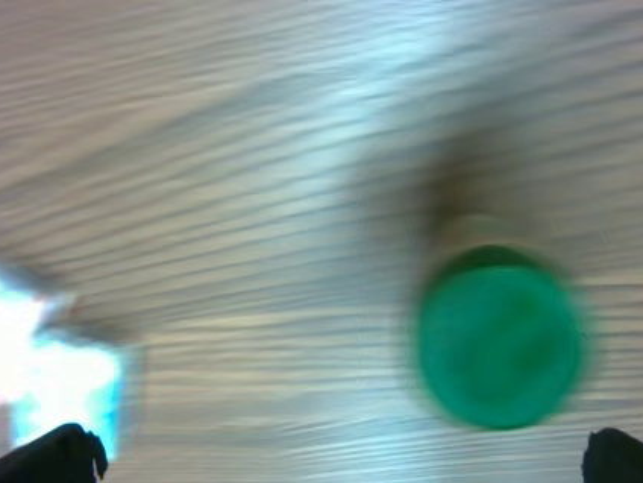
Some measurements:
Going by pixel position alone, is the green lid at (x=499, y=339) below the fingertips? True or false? false
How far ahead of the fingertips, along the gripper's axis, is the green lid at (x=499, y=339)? 6.8 cm
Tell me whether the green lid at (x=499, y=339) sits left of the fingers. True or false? false
